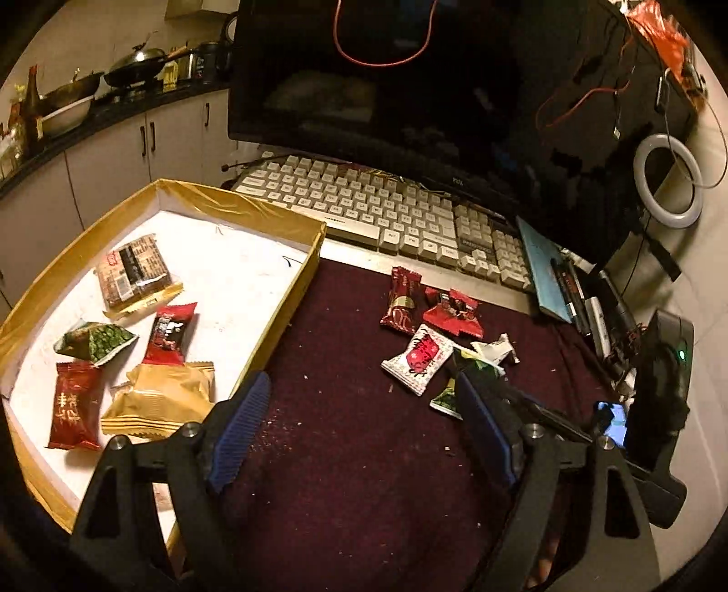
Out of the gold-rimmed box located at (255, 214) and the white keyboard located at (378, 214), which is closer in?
The nearer one is the gold-rimmed box.

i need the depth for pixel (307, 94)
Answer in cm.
That's 29.5 cm.

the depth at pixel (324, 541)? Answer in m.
0.120 m or so.

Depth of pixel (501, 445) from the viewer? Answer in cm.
6.4 cm.

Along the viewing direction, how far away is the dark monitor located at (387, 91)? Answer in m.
I'd estimate 0.283 m.

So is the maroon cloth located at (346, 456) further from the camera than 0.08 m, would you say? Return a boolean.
true

